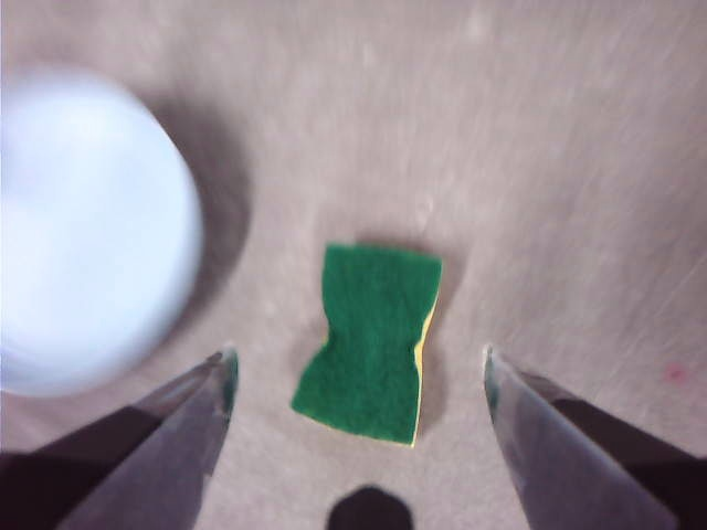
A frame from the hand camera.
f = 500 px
Estimate the camera's range to the sponge at 361,383.
=> 25.4 cm
Gripper pointing at the sponge at 361,383 with under 4 cm of offset from its axis? Reply YES or NO.
=> NO
